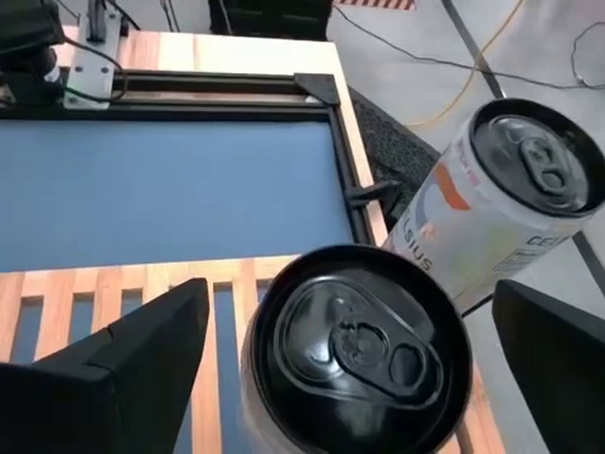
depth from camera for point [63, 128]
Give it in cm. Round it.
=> ~49 cm
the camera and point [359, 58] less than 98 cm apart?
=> no
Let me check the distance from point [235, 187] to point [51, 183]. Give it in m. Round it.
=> ~0.20 m
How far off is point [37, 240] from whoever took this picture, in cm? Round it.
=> ~42 cm
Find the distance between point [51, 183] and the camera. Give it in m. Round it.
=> ~0.45 m
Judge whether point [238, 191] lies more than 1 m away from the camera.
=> no
